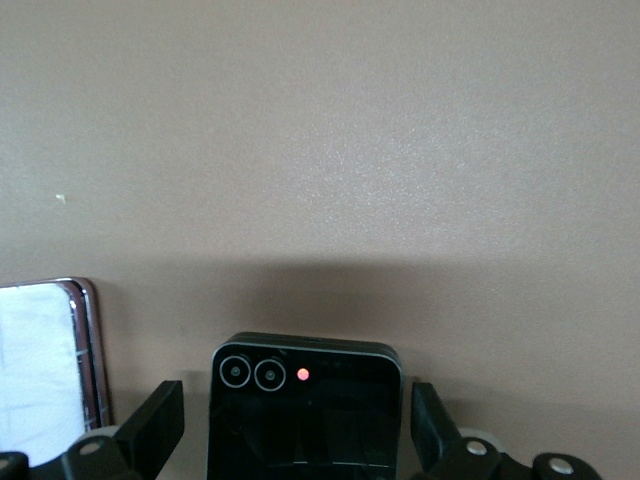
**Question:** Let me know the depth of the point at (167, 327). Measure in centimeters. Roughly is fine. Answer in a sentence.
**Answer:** The estimated depth of the point at (167, 327) from the camera is 16 centimeters.

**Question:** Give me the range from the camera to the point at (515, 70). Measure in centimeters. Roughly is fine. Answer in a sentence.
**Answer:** From the viewpoint of this photo, the point at (515, 70) is 15 centimeters away.

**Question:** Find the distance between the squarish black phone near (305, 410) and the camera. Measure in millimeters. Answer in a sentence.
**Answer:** From the lens, the squarish black phone near (305, 410) is about 141 millimeters away.

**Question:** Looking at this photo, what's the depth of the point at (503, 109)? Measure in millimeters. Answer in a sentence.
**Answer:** In camera coordinates, the point at (503, 109) has a depth of 146 millimeters.

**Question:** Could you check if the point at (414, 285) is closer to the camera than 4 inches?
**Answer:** nope

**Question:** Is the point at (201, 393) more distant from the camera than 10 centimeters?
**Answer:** yep

